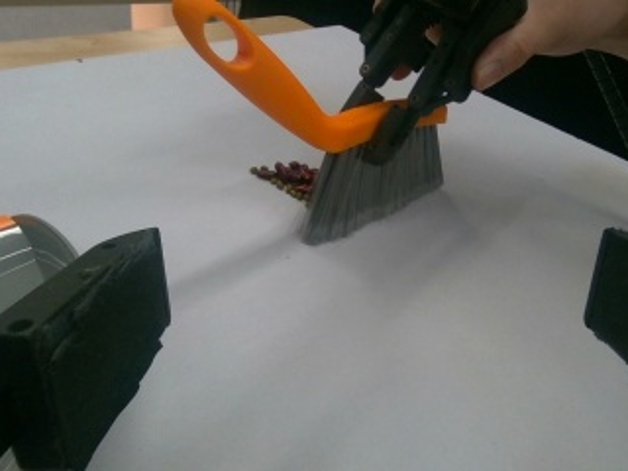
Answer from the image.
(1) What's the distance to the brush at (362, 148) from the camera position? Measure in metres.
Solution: 0.264 m
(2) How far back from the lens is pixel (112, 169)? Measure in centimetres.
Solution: 28.1 cm
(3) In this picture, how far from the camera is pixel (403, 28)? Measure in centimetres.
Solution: 25.2 cm
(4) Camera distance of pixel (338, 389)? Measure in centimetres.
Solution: 19.6 cm
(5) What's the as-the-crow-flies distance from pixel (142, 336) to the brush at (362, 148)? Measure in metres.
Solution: 0.208 m
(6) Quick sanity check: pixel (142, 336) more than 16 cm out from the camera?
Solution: no
